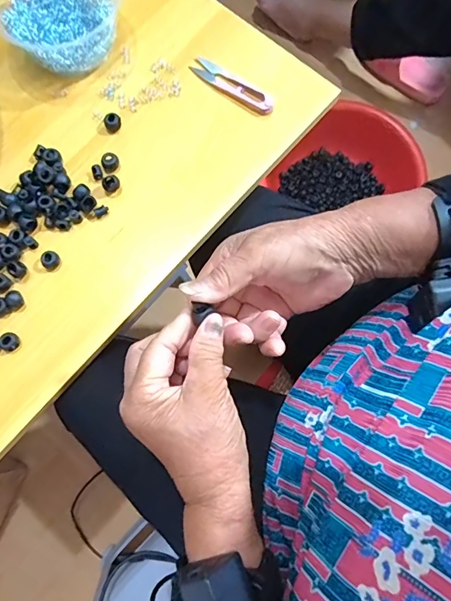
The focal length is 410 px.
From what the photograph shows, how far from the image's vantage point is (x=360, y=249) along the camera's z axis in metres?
0.279

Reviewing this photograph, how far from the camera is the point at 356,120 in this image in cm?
91.8

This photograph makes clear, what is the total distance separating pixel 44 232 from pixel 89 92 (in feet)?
0.542

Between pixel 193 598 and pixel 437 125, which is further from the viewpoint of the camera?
pixel 437 125

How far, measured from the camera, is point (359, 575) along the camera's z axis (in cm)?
18.2

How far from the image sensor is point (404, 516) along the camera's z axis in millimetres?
182

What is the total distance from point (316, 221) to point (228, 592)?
0.222 meters

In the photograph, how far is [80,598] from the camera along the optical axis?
747 mm

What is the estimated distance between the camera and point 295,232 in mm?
273

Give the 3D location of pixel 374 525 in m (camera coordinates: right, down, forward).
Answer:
(0.072, 0.108, 0.189)

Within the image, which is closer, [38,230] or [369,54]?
[38,230]

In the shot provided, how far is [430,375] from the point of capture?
0.726 ft

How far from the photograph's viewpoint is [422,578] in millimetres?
164

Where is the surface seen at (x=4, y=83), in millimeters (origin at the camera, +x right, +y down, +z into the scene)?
(-242, -235, 464)

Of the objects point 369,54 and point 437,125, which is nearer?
point 369,54

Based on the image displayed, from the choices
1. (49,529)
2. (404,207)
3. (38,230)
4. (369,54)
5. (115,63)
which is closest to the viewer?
(404,207)

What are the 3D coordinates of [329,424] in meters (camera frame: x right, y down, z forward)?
(0.072, 0.087, 0.277)

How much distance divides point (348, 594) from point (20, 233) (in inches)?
15.77

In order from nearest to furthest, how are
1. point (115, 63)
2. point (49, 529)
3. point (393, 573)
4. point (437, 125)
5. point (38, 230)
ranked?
point (393, 573) → point (38, 230) → point (115, 63) → point (49, 529) → point (437, 125)

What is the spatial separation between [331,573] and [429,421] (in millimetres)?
91

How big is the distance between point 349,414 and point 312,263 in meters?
0.103

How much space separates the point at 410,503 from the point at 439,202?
0.602 feet

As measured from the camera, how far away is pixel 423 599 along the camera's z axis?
6.28 inches
